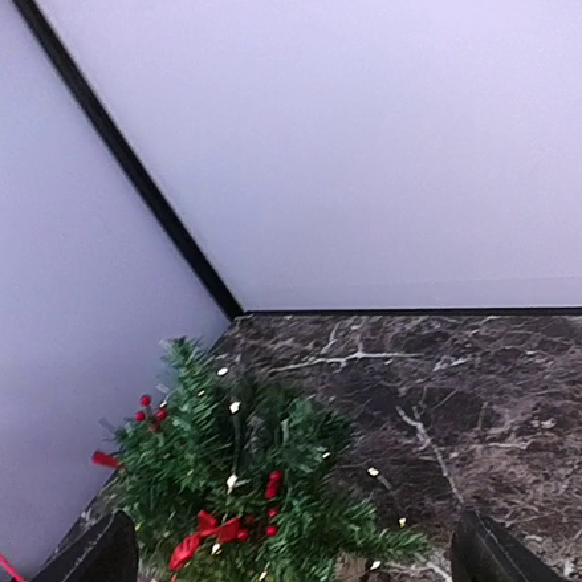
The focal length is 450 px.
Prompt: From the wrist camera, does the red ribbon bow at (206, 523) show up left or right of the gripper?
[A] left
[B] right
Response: A

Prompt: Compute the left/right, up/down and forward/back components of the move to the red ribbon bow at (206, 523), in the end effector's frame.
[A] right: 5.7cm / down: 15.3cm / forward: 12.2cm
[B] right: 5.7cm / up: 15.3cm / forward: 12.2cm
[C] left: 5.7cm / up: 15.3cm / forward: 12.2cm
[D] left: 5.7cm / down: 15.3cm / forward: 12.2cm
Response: D

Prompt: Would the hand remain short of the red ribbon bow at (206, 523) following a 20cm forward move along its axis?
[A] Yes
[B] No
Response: B

